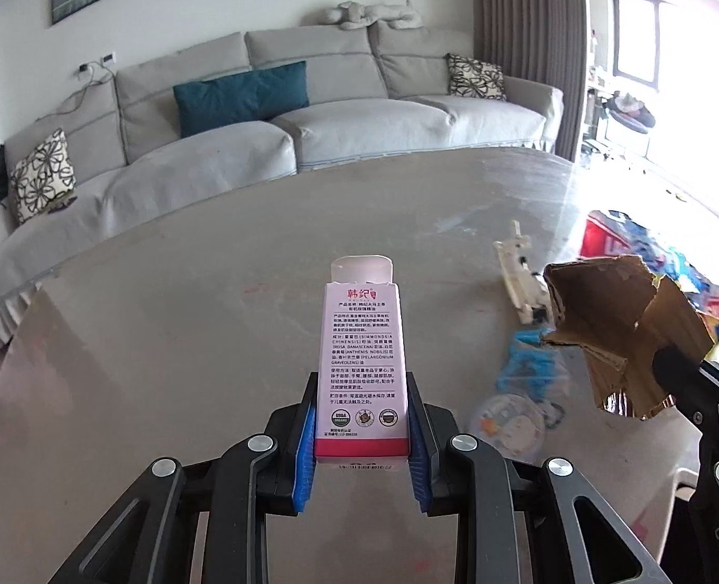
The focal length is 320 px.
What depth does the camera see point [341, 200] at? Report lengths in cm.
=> 47.6
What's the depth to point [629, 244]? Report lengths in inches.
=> 8.5
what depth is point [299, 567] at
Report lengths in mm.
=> 133
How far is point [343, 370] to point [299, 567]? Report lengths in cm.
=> 14.1
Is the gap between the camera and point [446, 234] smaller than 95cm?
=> yes
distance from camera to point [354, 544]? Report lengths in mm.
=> 145
